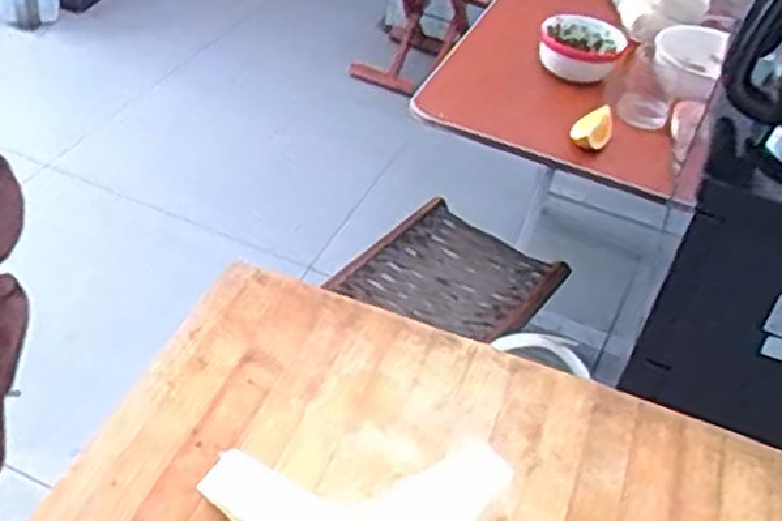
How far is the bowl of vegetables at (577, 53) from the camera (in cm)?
136.4
